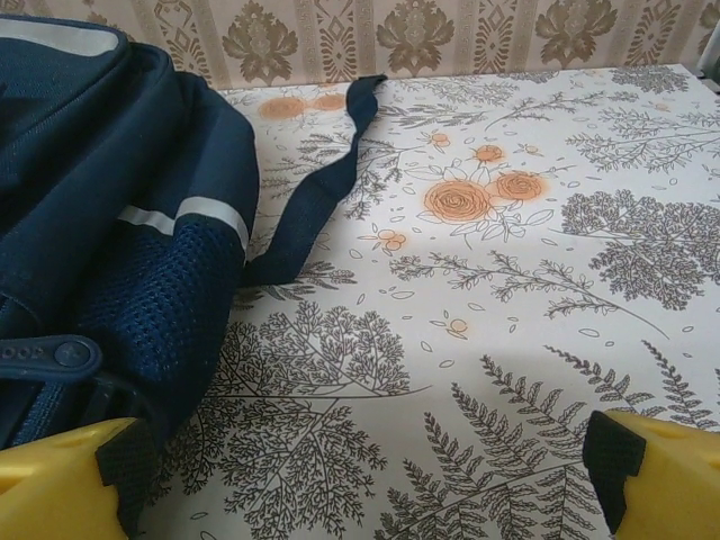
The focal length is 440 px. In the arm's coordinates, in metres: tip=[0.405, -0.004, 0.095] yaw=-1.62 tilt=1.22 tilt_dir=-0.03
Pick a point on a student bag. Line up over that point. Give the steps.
Student bag: at (101, 170)
Spot straight below the gripper: (384, 537)
Gap right in the picture ≈ -0.099 m
Gap up in the picture ≈ 0.106 m
Picture right, in the arm's axes = (cos(yaw), sin(yaw)) = (cos(-1.62), sin(-1.62)) = (-0.049, -0.999)
Picture up, in the arm's axes = (-sin(yaw), cos(yaw)) = (0.999, -0.049)
Move = gap right · picture right + gap up · picture up = -0.099 · (-0.049, -0.999) + 0.106 · (0.999, -0.049) = (0.111, 0.094) m
New position = tip + move = (0.405, -0.004) + (0.111, 0.094) = (0.516, 0.090) m
Length of the move = √(0.111² + 0.094²) = 0.145 m
Lined up already (within 0.02 m)? 0.145 ≥ 0.02, so no
